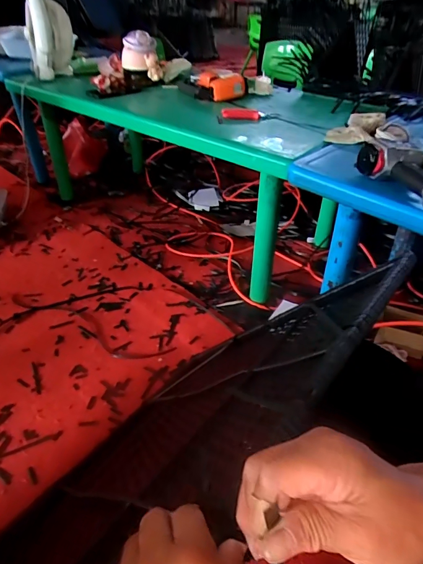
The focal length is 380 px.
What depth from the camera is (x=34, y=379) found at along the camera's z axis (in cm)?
96.3

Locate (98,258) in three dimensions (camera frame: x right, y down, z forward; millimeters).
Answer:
(-398, -83, 1356)

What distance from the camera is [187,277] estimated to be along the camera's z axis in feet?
4.249

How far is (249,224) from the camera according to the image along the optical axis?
156.1 cm

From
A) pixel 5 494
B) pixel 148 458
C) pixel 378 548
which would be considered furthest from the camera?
pixel 5 494

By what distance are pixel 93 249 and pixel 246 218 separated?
60.9 centimetres

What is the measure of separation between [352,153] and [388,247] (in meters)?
0.604

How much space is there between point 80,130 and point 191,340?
48.94 inches

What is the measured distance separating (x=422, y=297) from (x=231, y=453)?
40.66 inches

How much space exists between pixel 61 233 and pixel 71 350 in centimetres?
62.2

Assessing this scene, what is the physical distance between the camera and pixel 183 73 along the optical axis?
1.374m

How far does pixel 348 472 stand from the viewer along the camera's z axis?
0.629 feet

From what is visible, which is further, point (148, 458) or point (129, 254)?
point (129, 254)

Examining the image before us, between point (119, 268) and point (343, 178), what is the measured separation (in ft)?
2.721

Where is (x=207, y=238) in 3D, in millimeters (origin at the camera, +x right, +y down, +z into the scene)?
(-14, -167, 1471)

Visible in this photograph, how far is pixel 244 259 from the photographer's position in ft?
4.403

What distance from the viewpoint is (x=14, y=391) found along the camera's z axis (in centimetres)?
93.5

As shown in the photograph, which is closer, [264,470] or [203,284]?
[264,470]

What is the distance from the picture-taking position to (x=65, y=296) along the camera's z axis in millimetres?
1209

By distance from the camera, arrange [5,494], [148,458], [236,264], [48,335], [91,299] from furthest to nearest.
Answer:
[236,264], [91,299], [48,335], [5,494], [148,458]

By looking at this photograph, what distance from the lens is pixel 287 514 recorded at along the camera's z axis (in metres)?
0.196

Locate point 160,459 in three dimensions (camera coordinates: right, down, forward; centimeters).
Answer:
(-6.8, 23.5, 50.5)

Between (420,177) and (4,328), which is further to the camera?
(4,328)
